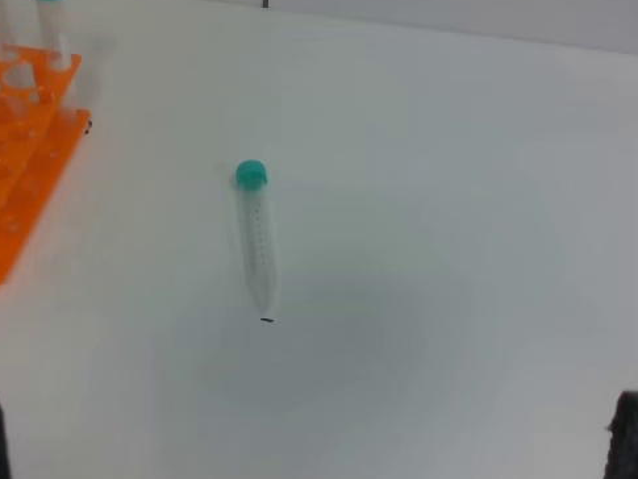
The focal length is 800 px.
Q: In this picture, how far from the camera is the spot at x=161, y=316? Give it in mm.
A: Estimated at 470 millimetres.
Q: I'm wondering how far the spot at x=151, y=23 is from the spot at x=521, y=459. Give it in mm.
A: Roughly 461 millimetres.
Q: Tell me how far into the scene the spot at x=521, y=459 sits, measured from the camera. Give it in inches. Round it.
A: It's about 17 inches away.
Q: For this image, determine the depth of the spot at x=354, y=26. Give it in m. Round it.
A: About 0.70 metres from the camera.
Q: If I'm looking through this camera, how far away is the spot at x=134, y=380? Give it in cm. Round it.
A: Close to 44 centimetres.
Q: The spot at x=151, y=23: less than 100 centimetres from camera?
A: Yes.
